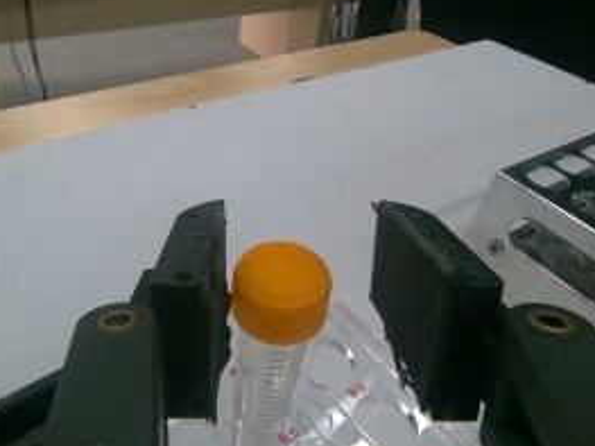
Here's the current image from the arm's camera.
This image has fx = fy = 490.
Input: How broad is the orange cap? A rough figure will do.
Output: roughly 0.02 meters
Input: If I'm looking through this camera, how far away is the orange cap? A rough figure will do.
Output: roughly 0.10 meters
